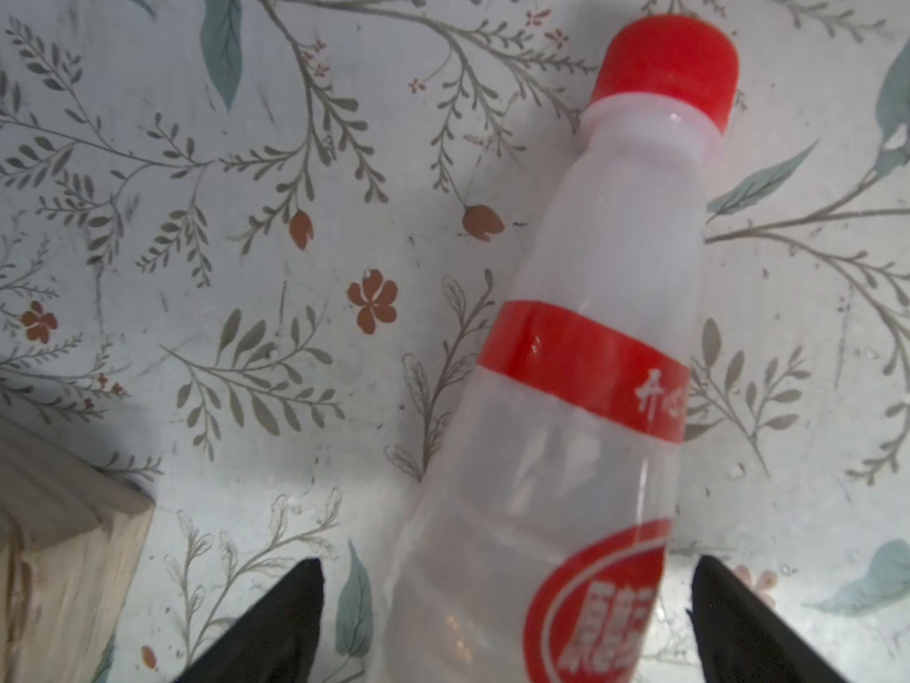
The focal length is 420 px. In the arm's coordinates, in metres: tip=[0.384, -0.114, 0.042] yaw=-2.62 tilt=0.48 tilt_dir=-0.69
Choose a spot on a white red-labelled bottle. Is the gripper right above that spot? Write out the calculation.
White red-labelled bottle: pixel (531, 551)
Going straight down, the gripper lands at: (501, 585)
Offset right in the picture ≈ 0.010 m
Offset up in the picture ≈ 0.019 m
Picture right, in the arm's axes = (cos(yaw), sin(yaw)) = (cos(-2.62), sin(-2.62)) = (-0.867, -0.498)
Picture up, in the arm's axes = (-sin(yaw), cos(yaw)) = (0.498, -0.867)
Move = offset right × picture right + offset up × picture up = 0.010 × (-0.867, -0.498) + 0.019 × (0.498, -0.867) = (0.001, -0.021) m
New position = tip + move = (0.384, -0.114) + (0.001, -0.021) = (0.385, -0.135) m
Length of the move = √(0.001² + (-0.021)²) = 0.021 m
Lined up (within 0.02 m)? 0.021 ≥ 0.02, so no
